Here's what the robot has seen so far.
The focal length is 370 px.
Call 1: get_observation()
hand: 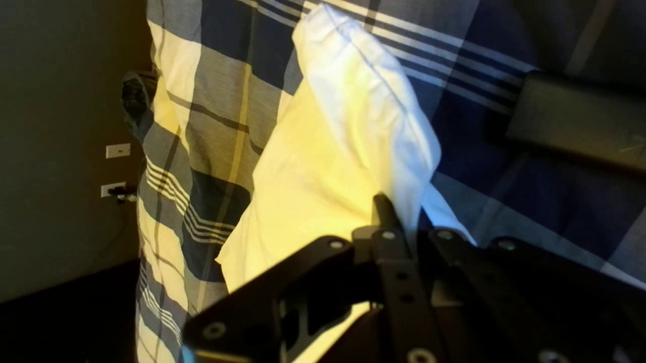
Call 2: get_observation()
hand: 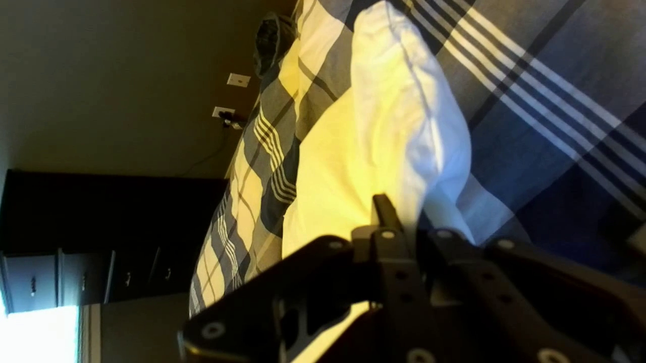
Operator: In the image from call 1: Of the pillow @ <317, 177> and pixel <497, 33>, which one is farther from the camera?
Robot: Pixel <497, 33>.
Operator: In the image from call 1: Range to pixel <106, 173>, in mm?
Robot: 1818 millimeters.
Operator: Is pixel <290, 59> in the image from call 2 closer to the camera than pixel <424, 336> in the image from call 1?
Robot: Nope.
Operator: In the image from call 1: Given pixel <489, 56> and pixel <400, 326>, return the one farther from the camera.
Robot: Pixel <489, 56>.
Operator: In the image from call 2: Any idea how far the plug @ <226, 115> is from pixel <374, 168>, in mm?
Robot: 2029 millimeters.
